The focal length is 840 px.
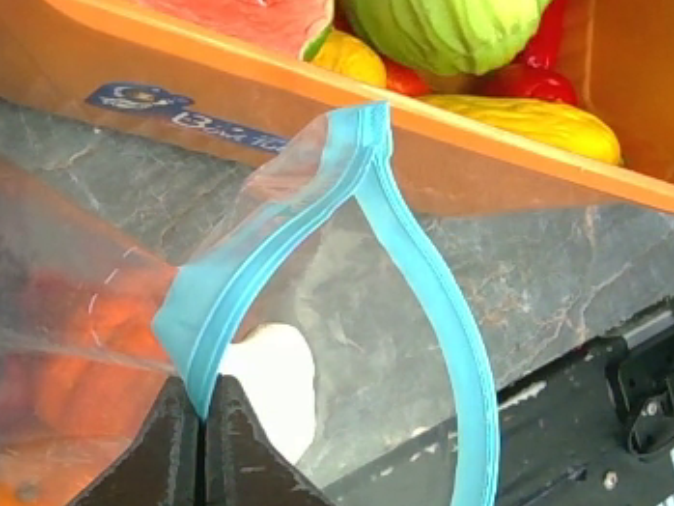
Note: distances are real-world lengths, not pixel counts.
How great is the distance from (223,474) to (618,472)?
51.4 centimetres

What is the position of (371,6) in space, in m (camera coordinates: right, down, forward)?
(0.013, -0.105, 0.366)

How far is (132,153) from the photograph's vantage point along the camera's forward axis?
39.8cm

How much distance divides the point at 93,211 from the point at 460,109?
17.7 cm

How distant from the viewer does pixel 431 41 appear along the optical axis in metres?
0.36

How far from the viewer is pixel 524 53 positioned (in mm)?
469

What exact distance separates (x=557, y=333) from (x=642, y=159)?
0.14m

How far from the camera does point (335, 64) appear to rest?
36.3 cm

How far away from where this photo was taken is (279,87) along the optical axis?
26.2cm

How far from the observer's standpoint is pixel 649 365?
572mm

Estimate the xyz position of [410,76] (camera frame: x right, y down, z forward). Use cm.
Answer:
(3.2, -8.0, 39.3)

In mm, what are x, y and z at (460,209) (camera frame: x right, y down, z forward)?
(58, -21, 421)

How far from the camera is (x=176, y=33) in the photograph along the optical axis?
0.23m

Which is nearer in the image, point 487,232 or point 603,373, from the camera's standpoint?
point 487,232

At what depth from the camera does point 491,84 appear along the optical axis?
0.45 meters

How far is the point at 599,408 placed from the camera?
1.825 feet

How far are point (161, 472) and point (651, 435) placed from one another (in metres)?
0.53

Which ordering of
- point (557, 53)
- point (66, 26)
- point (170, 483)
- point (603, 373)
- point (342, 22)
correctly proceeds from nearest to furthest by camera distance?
1. point (170, 483)
2. point (66, 26)
3. point (342, 22)
4. point (557, 53)
5. point (603, 373)

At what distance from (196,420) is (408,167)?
23.1 cm

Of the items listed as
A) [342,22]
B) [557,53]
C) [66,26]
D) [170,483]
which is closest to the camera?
[170,483]

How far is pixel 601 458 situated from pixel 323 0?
0.35 metres
